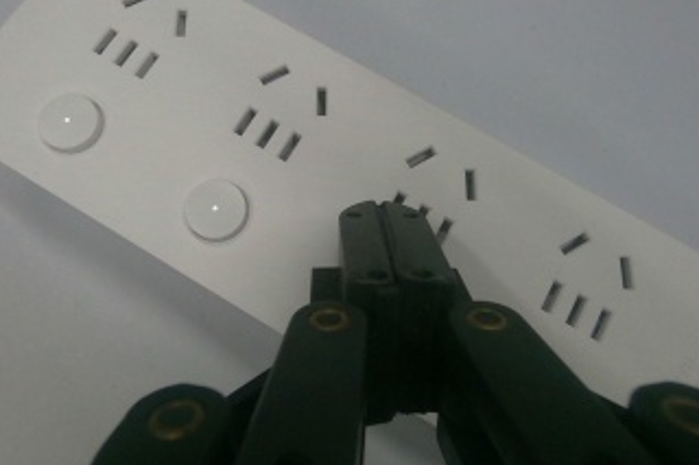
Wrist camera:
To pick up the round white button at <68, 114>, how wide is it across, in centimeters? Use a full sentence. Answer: The width across the round white button at <68, 114> works out to 1.5 centimeters.
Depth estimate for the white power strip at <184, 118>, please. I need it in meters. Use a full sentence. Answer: From the lens, the white power strip at <184, 118> is about 0.114 meters away.
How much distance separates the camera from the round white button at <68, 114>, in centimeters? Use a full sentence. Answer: From where the picture was taken, the round white button at <68, 114> is about 11.2 centimeters away.
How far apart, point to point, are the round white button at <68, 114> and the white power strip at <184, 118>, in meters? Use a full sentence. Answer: The direct distance between the round white button at <68, 114> and the white power strip at <184, 118> works out to 0.027 meters.
